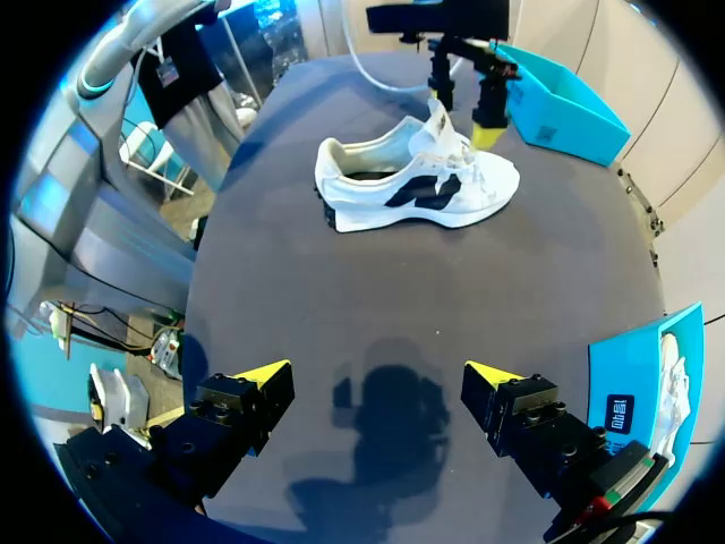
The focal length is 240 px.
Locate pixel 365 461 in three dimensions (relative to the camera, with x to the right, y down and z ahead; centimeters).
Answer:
(-1.6, 22.4, 22.9)

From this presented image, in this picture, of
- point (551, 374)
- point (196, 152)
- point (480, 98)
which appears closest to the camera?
point (480, 98)

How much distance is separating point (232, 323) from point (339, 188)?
0.24 meters

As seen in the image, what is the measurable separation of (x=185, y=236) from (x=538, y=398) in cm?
198.5

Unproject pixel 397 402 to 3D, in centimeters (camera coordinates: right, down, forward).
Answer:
(2.2, 14.5, 25.3)

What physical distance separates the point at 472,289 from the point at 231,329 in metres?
0.34

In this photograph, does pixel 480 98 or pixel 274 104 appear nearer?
pixel 480 98

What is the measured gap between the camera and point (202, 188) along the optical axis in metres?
1.47

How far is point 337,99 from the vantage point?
1.499 ft

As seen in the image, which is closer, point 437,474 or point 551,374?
point 437,474

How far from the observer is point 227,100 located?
71.8 cm

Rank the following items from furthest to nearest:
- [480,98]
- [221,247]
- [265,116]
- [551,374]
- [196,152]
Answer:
[196,152] > [265,116] > [221,247] > [551,374] > [480,98]

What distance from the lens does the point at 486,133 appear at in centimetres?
18.4

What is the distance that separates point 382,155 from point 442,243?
0.467ft

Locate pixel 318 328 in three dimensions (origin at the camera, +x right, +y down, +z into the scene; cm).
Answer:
(-7.5, 6.1, 28.8)

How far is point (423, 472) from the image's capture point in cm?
22.0

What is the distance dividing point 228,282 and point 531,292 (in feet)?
1.46

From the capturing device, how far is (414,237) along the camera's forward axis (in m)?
0.32

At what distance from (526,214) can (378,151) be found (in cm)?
24.7

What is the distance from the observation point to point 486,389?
8.0 centimetres

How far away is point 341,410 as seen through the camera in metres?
0.25

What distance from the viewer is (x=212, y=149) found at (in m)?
0.84

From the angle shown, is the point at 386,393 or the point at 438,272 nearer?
the point at 386,393
